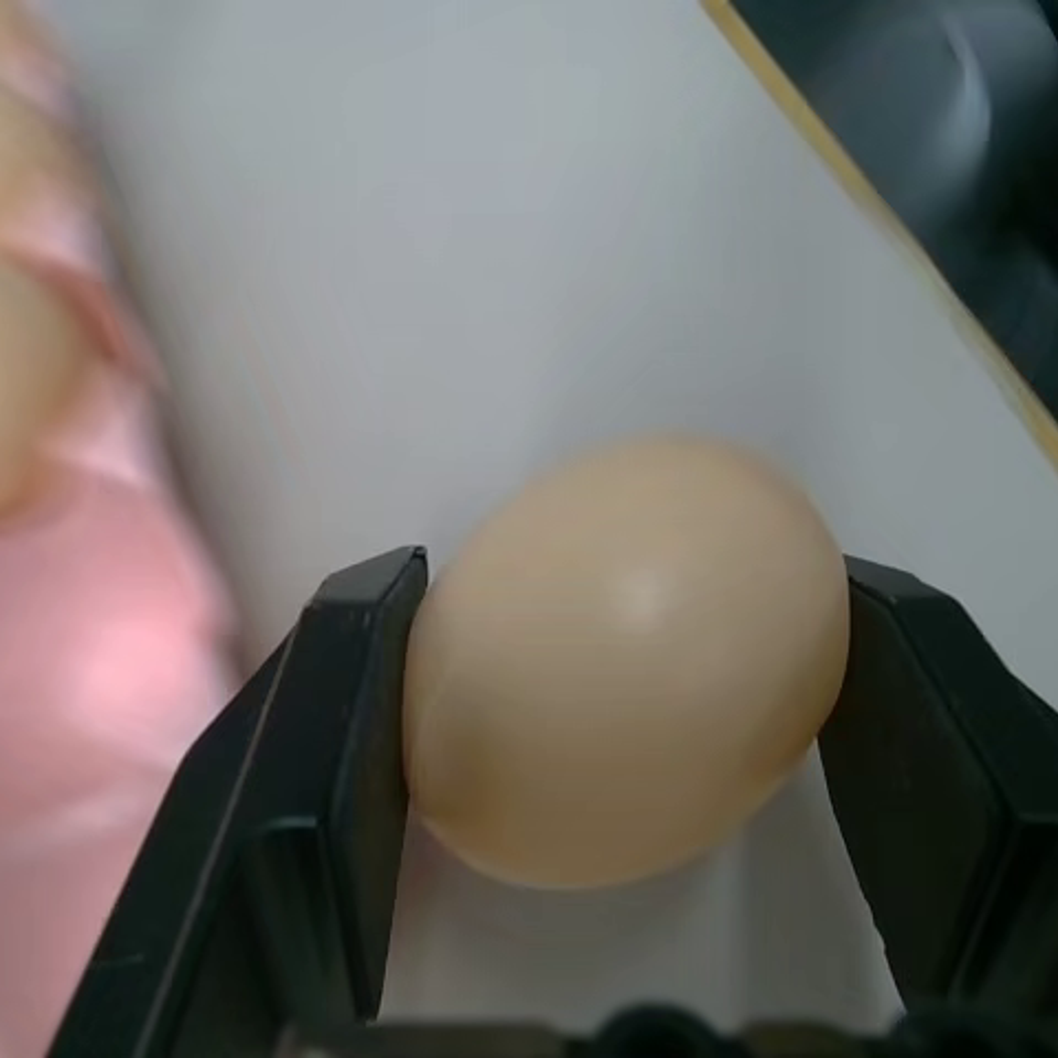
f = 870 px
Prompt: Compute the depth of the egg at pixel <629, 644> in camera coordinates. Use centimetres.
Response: 7.5cm

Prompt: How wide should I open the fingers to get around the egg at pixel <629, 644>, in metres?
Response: 0.049m

